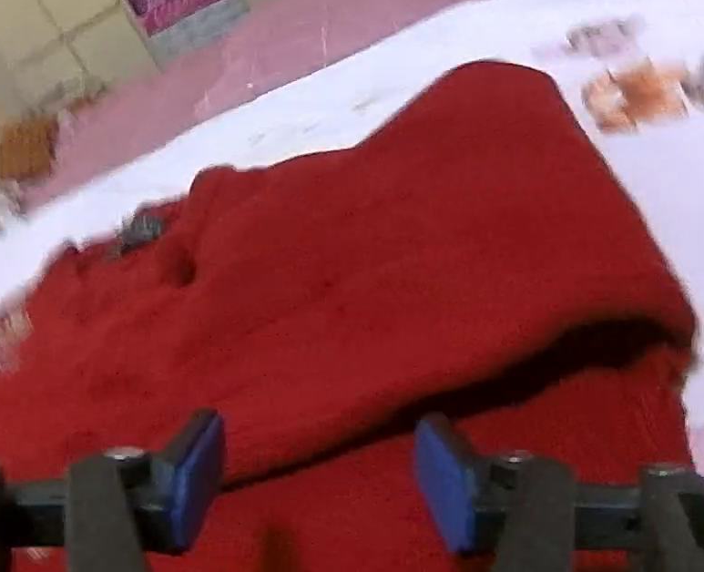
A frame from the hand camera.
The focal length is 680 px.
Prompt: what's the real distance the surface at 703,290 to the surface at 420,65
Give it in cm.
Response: roughly 25.3 cm

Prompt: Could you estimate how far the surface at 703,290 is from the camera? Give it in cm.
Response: The depth is 18.5 cm.

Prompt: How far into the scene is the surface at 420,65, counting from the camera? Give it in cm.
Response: Somewhere near 39.0 cm.

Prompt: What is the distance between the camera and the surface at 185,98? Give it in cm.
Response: 165.1 cm.

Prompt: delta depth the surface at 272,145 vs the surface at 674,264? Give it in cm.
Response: Roughly 19.9 cm farther from the camera.

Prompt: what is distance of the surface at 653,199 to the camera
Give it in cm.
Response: Roughly 22.1 cm from the viewpoint.

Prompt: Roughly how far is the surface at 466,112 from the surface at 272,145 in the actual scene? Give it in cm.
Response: It's about 17.8 cm.

